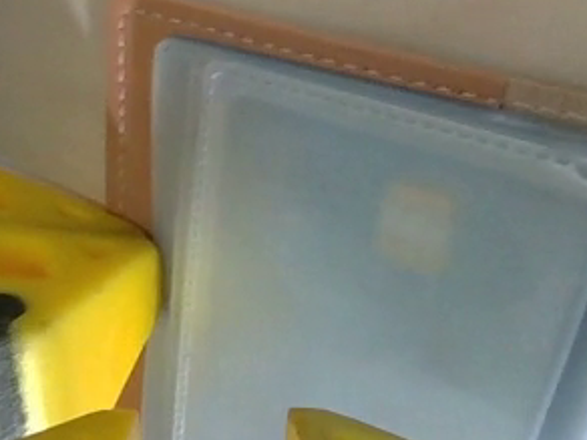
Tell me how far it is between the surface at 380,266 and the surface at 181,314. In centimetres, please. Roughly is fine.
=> roughly 4 cm
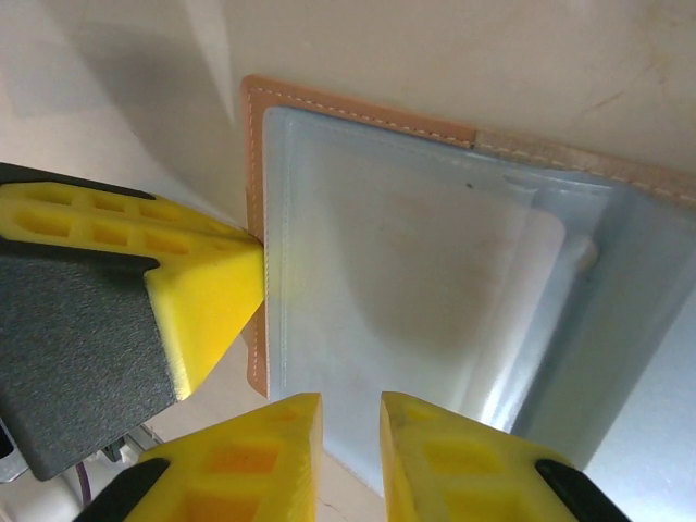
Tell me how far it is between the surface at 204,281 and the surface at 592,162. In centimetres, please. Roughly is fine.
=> roughly 8 cm
